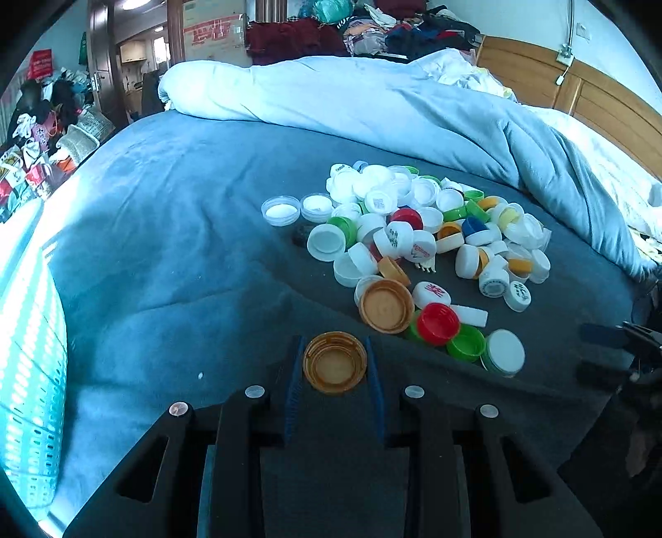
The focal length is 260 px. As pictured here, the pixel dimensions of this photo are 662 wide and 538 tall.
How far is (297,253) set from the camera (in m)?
0.217

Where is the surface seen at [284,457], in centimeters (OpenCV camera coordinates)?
(-2.5, 9.7, 11.2)

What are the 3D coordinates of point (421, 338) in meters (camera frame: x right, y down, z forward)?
(0.061, 0.039, 0.158)

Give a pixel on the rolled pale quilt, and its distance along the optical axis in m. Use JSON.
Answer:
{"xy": [372, 108], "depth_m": 0.440}

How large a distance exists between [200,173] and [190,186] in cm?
4.4

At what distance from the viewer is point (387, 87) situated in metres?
0.510

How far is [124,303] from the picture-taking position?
0.166m

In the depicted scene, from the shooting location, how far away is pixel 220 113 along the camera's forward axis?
1.764ft

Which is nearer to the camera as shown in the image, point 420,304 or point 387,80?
point 420,304

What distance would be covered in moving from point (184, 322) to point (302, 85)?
2.410 ft

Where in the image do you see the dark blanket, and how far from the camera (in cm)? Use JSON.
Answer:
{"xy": [174, 265], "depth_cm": 19.9}

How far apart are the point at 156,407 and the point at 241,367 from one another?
6.6cm

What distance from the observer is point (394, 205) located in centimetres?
22.4

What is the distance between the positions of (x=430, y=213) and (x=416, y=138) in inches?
9.69

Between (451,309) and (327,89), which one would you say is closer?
(451,309)

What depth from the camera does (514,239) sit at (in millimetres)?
210

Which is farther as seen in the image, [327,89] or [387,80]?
[387,80]

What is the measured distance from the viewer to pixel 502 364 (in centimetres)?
14.5

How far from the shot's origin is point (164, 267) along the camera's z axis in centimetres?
19.7
